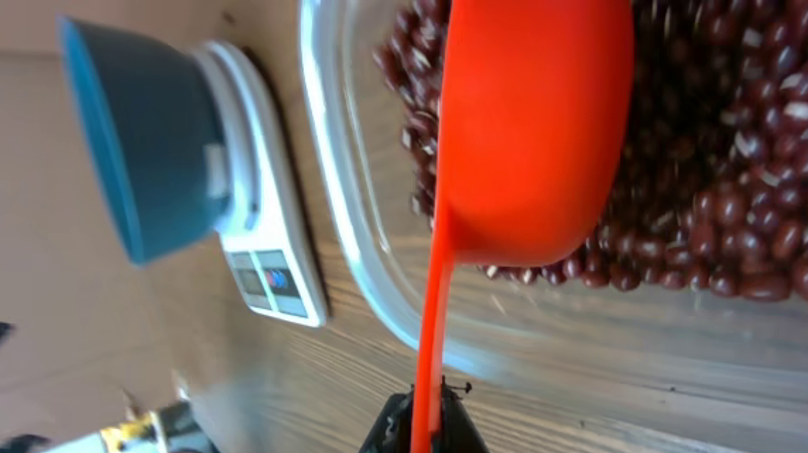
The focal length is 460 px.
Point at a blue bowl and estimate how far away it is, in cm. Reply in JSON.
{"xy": [139, 85], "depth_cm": 26.1}
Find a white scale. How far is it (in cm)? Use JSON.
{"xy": [262, 223], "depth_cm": 33.5}
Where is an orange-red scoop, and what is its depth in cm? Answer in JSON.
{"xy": [538, 54], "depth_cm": 8.4}
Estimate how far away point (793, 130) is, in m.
0.083
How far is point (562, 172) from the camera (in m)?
0.086
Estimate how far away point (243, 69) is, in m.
0.307
